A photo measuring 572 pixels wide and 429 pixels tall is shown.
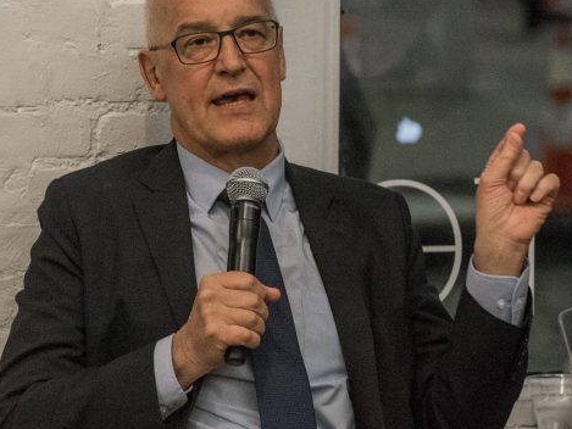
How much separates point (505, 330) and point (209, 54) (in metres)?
0.75

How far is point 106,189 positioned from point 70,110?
407mm

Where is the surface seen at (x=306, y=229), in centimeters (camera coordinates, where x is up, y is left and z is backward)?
(-3, -4, -486)

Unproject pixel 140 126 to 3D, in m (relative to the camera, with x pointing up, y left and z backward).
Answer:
(0.17, 0.27, -5.23)

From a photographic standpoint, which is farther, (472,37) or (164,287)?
(472,37)

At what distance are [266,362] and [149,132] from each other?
2.82ft

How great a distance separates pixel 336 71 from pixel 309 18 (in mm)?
132

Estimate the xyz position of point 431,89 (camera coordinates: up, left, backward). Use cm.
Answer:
(26, -30, -575)

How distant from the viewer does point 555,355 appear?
5.96 metres

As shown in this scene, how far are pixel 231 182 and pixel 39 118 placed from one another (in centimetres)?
89

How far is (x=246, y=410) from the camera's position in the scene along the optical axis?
4.53 metres

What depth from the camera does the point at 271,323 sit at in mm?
4582

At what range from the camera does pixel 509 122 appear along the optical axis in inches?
228

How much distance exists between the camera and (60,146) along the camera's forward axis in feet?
16.9

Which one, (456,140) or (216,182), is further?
(456,140)

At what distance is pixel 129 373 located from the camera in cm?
429

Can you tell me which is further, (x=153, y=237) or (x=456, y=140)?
(x=456, y=140)

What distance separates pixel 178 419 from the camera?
4.39m

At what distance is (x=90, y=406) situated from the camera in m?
4.29

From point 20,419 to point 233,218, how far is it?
1.62 ft

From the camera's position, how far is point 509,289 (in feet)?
14.6
